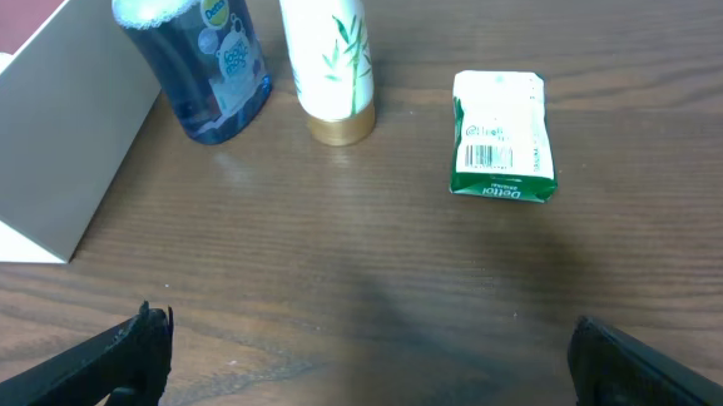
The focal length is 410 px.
How far is it, along the gripper's heading, from the fingertips to the blue bottle at pixel column 181, row 15 (centimeters)? Number only.
=> 16.3
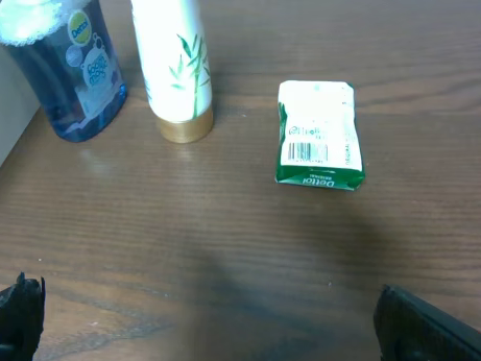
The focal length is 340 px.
How far is it, along the gripper's heading, from the fingertips to the blue bottle at pixel column 51, row 32 (centimeters)? Number only.
=> 16.3
